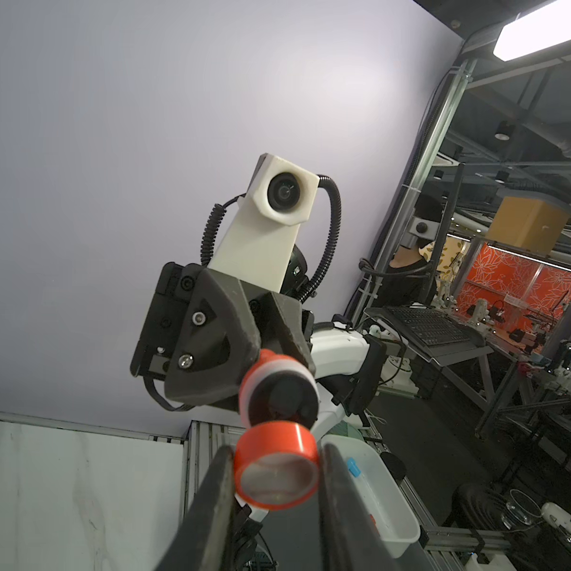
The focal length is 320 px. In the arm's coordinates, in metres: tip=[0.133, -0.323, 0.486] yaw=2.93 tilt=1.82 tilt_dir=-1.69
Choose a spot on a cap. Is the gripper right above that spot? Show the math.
Cap: pixel (275, 475)
Going straight down, the gripper lands at: (280, 462)
Offset right in the image ≈ -0.002 m
Offset up in the image ≈ -0.009 m
Image right, in the arm's axes = (cos(yaw), sin(yaw)) = (cos(2.93), sin(2.93)) = (-0.978, 0.210)
Image up, in the arm's axes = (-sin(yaw), cos(yaw)) = (-0.210, -0.978)
Move = offset right × image right + offset up × image up = -0.002 × (-0.978, 0.210) + (-0.009) × (-0.210, -0.978) = (0.004, 0.008) m
Goal = tip + move = (0.133, -0.323) + (0.004, 0.008) = (0.137, -0.315) m
Distance to move = √(0.004² + 0.008²) = 0.009 m
Lined up (within 0.02 m)? 0.009 < 0.02, so yes
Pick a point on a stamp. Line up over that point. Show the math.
Stamp: pixel (277, 391)
Going straight down, the gripper lands at: (280, 462)
Offset right in the image ≈ -0.005 m
Offset up in the image ≈ 0.011 m
Image right, in the arm's axes = (cos(yaw), sin(yaw)) = (cos(2.93), sin(2.93)) = (-0.978, 0.210)
Image up, in the arm's axes = (-sin(yaw), cos(yaw)) = (-0.210, -0.978)
Move = offset right × image right + offset up × image up = -0.005 × (-0.978, 0.210) + 0.011 × (-0.210, -0.978) = (0.003, -0.012) m
Goal = tip + move = (0.133, -0.323) + (0.003, -0.012) = (0.136, -0.335) m
Distance to move = √(0.003² + (-0.012)²) = 0.012 m
Lined up before moving (within 0.02 m)? 0.012 < 0.02, so yes
